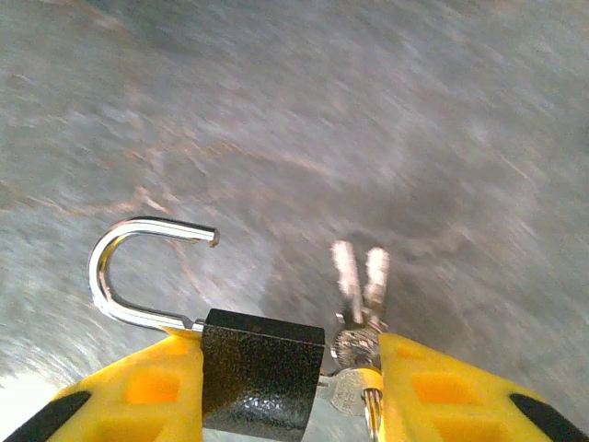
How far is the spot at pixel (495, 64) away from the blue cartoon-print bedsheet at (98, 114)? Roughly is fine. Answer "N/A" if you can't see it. N/A
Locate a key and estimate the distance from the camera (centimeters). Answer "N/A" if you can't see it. (349, 389), 9 cm
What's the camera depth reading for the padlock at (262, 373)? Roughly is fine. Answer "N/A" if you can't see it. 8 cm
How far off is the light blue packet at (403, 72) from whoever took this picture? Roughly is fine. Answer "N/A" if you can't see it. N/A
